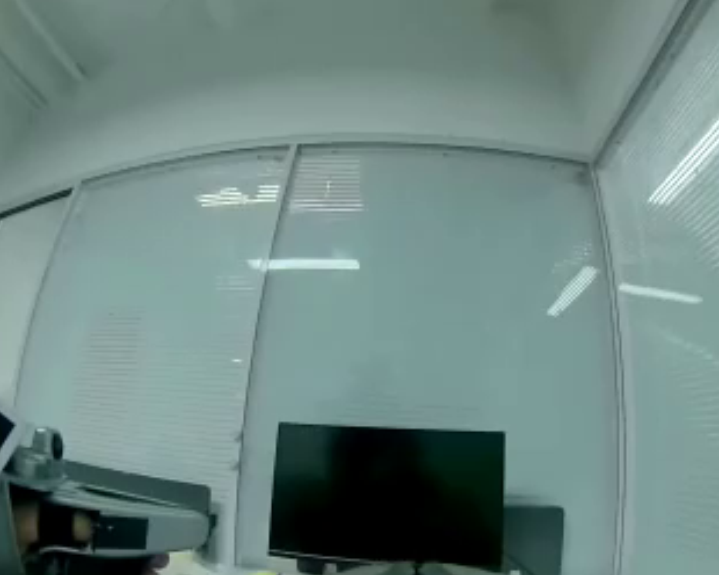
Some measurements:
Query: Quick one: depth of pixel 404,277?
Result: Around 1.252 m
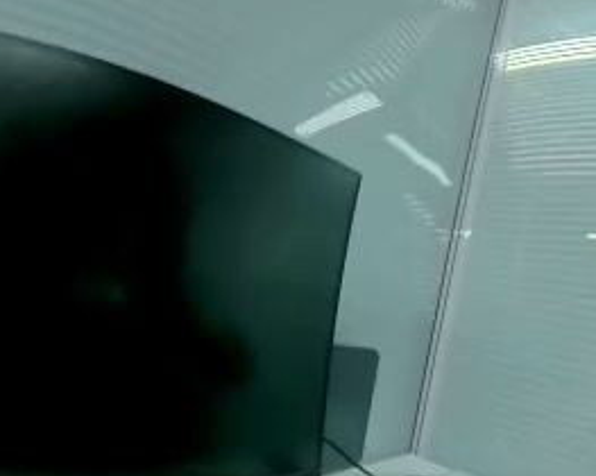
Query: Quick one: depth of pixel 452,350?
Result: Around 0.728 m
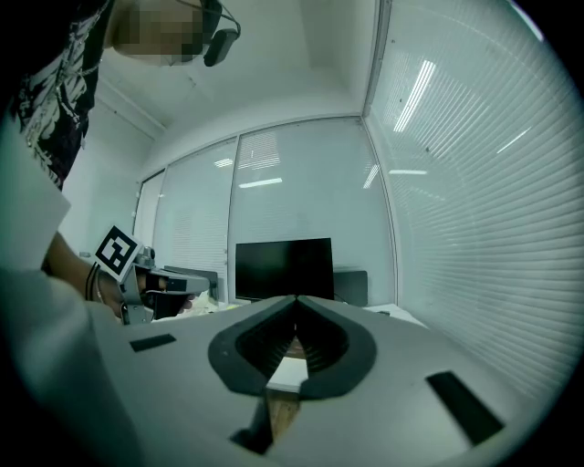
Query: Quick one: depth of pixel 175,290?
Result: Around 0.171 m
